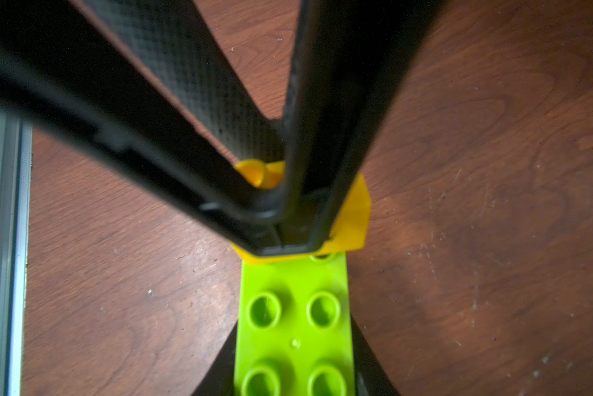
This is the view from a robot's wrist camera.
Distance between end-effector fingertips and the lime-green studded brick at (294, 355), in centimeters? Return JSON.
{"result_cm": 3.4}
